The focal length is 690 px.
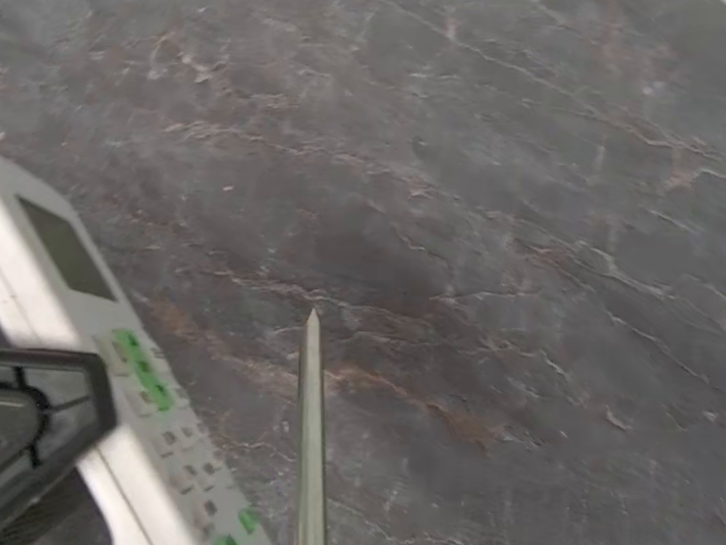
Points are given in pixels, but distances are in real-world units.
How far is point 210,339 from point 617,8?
28.2cm

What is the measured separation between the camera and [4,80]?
0.34 metres

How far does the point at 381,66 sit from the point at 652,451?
8.50 inches

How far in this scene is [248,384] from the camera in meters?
0.30

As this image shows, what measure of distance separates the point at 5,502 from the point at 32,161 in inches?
9.43

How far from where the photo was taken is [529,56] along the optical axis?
14.70 inches

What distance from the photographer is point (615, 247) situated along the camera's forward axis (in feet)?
1.12

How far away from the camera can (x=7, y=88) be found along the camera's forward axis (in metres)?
0.34

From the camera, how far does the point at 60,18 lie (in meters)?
0.35

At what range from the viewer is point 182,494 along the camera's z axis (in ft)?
0.48

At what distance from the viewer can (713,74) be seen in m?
0.38

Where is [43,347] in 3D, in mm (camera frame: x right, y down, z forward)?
(-68, 15, 142)

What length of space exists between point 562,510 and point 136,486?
0.21 meters

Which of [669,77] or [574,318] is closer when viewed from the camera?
[574,318]

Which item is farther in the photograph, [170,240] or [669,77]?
[669,77]

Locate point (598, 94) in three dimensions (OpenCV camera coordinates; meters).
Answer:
(0.123, -0.090, 0.369)

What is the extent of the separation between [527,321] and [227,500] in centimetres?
19.7

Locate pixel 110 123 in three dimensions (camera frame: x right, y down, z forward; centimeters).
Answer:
(-13.0, -7.2, 33.7)

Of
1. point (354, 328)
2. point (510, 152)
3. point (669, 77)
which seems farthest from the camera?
point (669, 77)

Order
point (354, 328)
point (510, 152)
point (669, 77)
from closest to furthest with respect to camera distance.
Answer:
point (354, 328)
point (510, 152)
point (669, 77)

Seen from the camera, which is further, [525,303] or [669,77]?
[669,77]

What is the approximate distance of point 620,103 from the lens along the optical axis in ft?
1.21

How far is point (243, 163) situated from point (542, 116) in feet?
0.52
